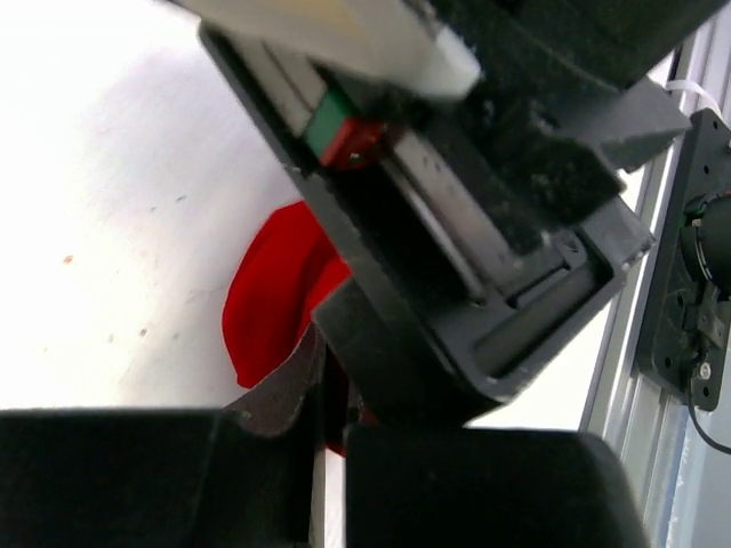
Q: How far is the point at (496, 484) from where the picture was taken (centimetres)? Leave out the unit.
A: 3.1
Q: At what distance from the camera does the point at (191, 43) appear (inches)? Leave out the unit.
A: 6.3
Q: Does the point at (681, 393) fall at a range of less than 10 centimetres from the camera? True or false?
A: false
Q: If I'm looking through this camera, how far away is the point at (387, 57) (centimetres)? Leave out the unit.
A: 3.8
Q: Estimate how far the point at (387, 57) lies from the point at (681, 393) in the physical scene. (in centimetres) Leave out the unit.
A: 29.9
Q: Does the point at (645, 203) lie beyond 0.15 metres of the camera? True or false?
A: true
